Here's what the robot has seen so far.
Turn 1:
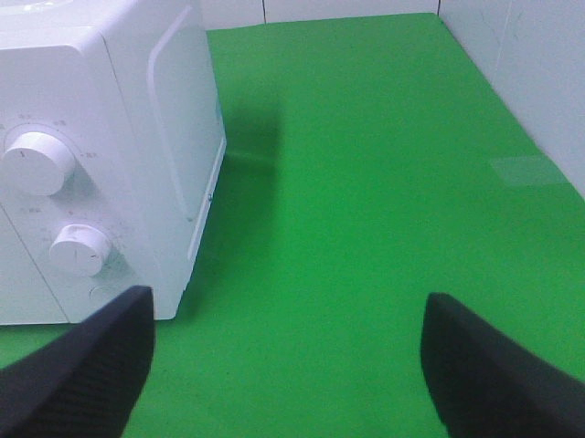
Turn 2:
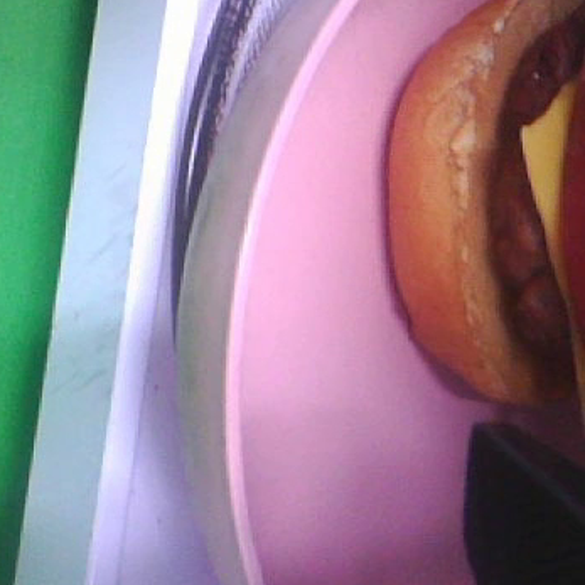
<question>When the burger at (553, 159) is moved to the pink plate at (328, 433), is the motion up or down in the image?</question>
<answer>down</answer>
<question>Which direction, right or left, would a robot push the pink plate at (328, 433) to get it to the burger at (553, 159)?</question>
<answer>right</answer>
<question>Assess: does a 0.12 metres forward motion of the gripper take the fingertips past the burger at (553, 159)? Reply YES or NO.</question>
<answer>YES</answer>
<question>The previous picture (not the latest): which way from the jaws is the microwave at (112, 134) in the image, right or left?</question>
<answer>left</answer>
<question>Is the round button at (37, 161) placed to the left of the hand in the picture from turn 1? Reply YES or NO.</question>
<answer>YES</answer>
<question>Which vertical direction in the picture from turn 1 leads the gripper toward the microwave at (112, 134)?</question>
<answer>up</answer>
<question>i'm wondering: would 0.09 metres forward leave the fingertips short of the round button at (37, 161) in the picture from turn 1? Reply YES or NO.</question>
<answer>YES</answer>
